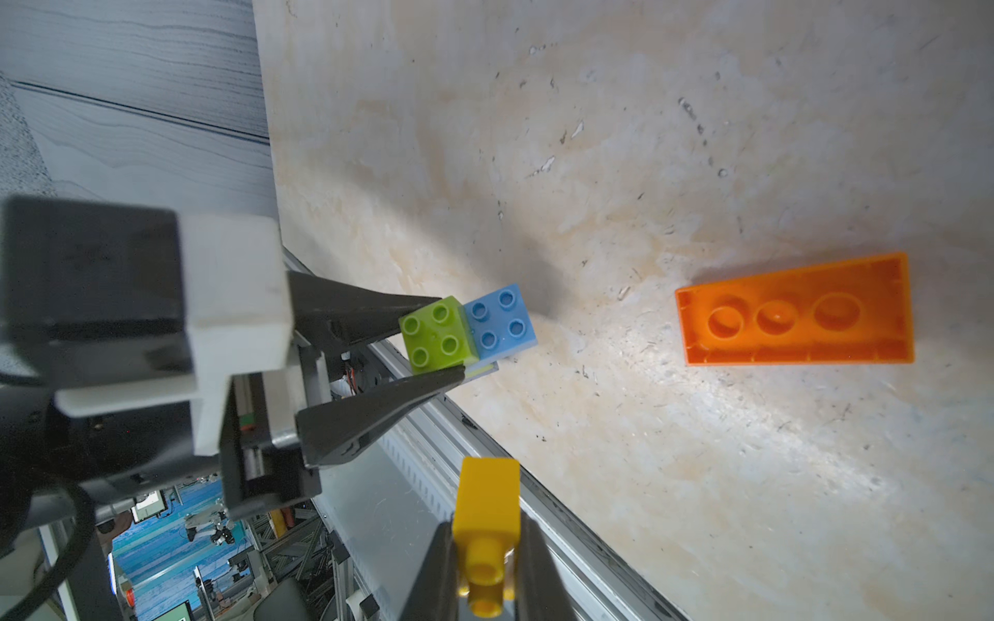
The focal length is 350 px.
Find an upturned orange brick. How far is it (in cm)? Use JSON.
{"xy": [795, 311], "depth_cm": 12.2}
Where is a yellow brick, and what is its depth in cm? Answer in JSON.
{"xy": [485, 506], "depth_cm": 8.4}
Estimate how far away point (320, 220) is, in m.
0.43
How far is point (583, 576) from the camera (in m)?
0.24
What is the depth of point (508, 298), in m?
0.18
